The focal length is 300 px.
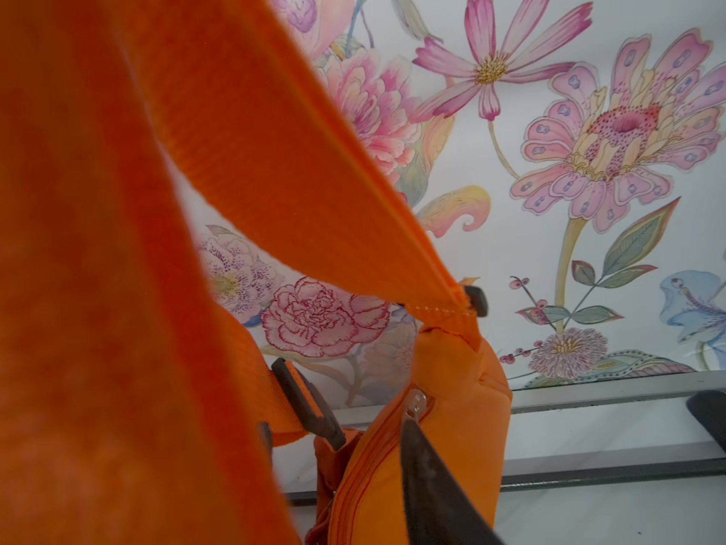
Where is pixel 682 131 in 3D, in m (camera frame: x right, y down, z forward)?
(0.239, -0.099, 0.249)

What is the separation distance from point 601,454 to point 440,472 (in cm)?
38.7

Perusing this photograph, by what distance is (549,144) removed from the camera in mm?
246

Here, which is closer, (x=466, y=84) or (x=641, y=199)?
(x=466, y=84)

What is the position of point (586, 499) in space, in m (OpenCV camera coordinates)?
(0.220, 0.210, 0.327)

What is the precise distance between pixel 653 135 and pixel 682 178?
0.056m

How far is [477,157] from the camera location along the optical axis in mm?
247

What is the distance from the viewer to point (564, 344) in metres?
0.395

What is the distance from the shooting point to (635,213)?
11.51 inches

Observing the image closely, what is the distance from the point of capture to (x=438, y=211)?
0.274 metres

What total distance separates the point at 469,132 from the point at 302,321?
24.1cm

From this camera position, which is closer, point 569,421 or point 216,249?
point 216,249

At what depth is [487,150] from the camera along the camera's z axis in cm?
24.4

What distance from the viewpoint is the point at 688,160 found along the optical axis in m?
0.263

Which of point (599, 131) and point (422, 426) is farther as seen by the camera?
point (599, 131)

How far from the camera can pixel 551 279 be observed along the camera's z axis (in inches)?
13.15

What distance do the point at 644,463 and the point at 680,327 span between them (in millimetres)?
158

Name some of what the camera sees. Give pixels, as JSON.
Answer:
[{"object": "strap", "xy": [283, 165]}]
